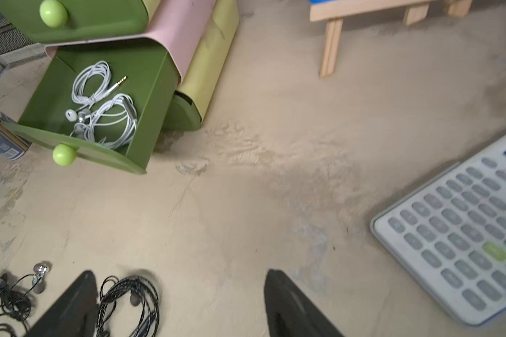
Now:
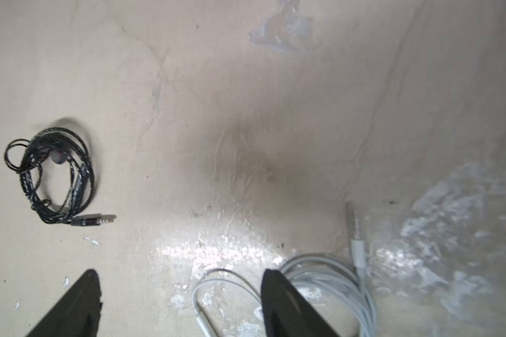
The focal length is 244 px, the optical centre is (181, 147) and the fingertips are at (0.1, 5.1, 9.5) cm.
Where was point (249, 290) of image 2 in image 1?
out of view
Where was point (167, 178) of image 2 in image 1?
out of view
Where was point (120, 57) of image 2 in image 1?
[201, 246]
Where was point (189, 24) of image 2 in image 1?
[251, 247]
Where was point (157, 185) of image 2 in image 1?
out of view
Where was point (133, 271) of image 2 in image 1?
out of view
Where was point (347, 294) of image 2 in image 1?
out of view
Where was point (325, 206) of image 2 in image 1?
out of view
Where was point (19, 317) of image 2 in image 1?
out of view
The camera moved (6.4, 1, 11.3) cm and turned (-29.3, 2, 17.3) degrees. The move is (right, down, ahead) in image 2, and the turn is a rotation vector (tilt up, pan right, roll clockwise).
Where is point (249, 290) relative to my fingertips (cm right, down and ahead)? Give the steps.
Match in image 1: out of view, so can't triangulate
Depth ≈ 14.7 cm
Right of the camera ≈ 4.1 cm
Down from the camera ≈ 8.1 cm
Offset = (right, down, depth) - fingertips = (4.1, 8.1, 14.7) - (0.1, 5.1, 9.5) = (4.0, 3.0, 5.2) cm
Would the fingertips close on that exact spot? no
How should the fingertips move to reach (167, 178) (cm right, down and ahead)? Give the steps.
Match in image 1: out of view, so can't triangulate
Depth ≈ 16.7 cm
Right of the camera = (x - centre x) * depth / focal length = (167 - 181) * 16.7 / 244 = -1.0 cm
Down from the camera = (y - centre y) * depth / focal length = (178 - 147) * 16.7 / 244 = 2.1 cm
Offset = (right, down, depth) - fingertips = (-1.0, 2.1, 16.7) - (0.1, 5.1, 9.5) = (-1.1, -3.0, 7.2) cm
Would the fingertips close on that exact spot? no
